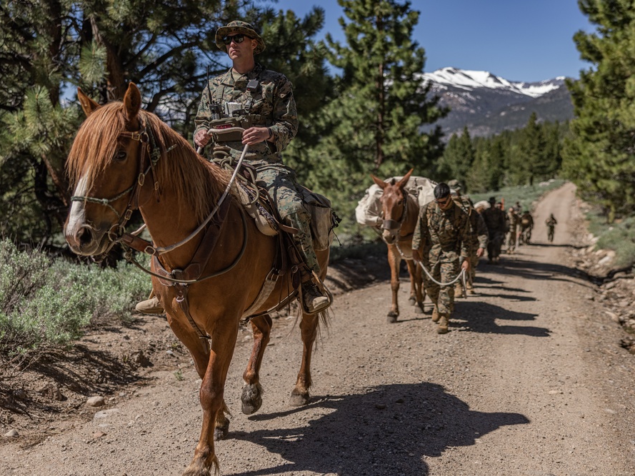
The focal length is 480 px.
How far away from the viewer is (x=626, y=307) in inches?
433

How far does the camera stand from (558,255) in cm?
2157

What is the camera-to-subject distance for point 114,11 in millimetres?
8290

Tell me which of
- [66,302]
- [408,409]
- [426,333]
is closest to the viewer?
[408,409]

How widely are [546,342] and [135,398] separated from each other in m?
6.39

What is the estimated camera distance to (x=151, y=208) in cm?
349

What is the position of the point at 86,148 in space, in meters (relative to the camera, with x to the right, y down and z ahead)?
(-1.43, -0.56, 3.04)

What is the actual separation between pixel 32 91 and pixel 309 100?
575cm

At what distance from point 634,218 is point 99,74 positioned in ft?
74.1

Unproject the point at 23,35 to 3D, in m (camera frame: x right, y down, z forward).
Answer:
(-5.55, -3.84, 9.31)

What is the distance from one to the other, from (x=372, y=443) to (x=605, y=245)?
20.2 meters

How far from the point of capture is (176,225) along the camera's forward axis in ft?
11.9

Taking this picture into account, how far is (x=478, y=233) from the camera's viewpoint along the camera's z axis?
489 inches

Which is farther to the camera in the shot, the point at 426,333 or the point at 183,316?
the point at 426,333

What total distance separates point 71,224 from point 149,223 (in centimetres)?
71

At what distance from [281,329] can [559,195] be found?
60458mm

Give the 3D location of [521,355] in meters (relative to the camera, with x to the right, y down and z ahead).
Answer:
(3.10, 1.78, 7.30)

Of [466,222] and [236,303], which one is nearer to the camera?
[236,303]

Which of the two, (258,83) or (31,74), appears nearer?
(258,83)

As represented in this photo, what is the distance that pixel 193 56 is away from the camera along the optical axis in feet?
33.2

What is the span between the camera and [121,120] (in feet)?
10.3

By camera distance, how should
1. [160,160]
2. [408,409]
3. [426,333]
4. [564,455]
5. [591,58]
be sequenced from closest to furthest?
[160,160], [564,455], [408,409], [426,333], [591,58]

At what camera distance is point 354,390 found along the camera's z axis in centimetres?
589
